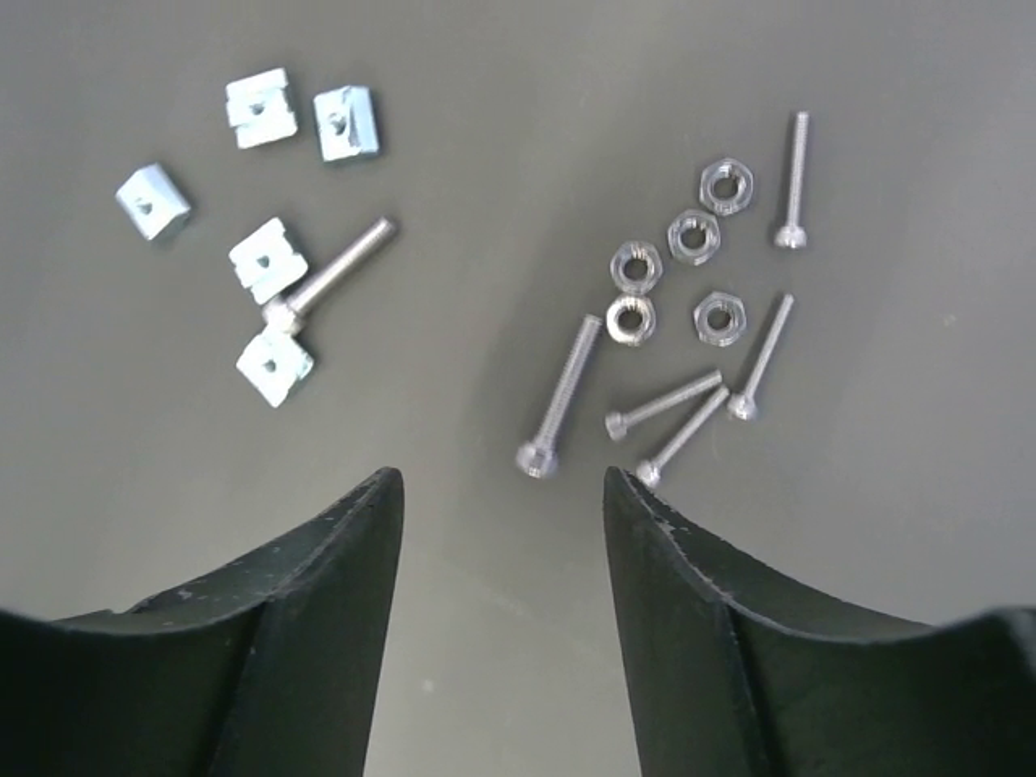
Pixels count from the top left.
**Which direction, left or right as seen by the camera, moves the longer screw at [538, 457] horizontally farther from the square nut at [149, 198]?
[1] left [2] right**
[2] right

**If someone looks at a mirrored copy of this photo, which side, left or right, should they search for the square nut at [149, 198]?
[1] left [2] right**
[2] right

